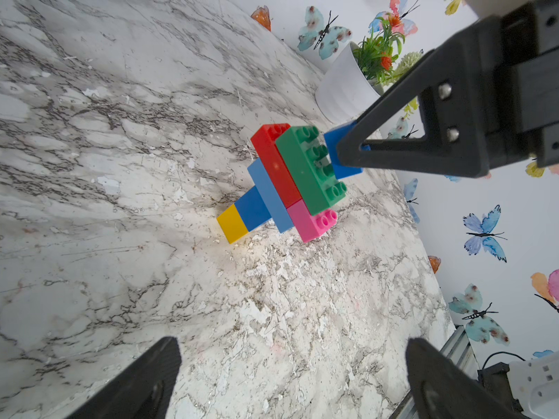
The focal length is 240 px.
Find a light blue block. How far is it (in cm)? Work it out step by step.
Location: (269, 195)
Opposite edges: (253, 163), (287, 229)
Apparent size = sqrt((287 - 253)^2 + (229 - 163)^2) = 74 px
Physical size ≈ 5.7 cm
Distance = focal length * physical size / apparent size = 240 * 5.7 / 74 = 18.5 cm
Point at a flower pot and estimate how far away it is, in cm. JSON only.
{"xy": [346, 93], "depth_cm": 49.4}
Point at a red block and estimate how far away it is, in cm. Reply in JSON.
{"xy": [265, 137], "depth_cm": 16.8}
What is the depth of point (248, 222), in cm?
22.7
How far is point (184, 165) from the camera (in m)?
0.257
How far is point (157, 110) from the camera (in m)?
0.259
